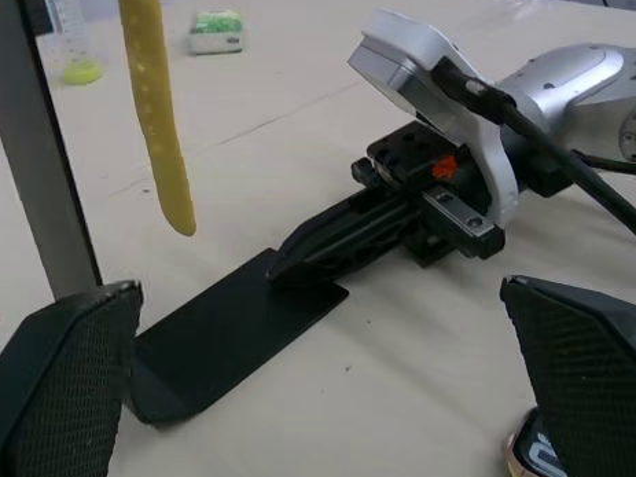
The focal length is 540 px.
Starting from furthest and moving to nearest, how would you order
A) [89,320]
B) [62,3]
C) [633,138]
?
[62,3], [633,138], [89,320]

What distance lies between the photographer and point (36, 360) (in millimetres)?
65

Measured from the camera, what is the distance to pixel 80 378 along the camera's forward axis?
0.238 feet

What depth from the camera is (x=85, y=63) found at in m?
0.505

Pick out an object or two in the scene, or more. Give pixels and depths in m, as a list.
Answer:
- hanging strap (154, 94): 0.162 m

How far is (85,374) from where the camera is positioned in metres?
0.074

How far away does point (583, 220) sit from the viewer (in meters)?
0.310

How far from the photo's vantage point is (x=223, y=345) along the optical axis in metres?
0.237

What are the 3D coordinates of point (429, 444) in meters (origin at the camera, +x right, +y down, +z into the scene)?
(0.040, 0.075, 0.200)

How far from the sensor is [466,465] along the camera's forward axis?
193 mm

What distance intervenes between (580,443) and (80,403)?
7.3 centimetres

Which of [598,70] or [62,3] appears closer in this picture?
[598,70]

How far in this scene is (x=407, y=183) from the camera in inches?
9.85

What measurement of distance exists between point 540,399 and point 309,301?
0.170 metres

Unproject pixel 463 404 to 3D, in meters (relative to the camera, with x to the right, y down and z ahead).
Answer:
(0.056, 0.065, 0.214)

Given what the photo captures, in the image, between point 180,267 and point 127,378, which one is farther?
point 180,267

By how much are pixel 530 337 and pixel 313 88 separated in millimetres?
411

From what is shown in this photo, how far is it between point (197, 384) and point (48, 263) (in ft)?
0.270
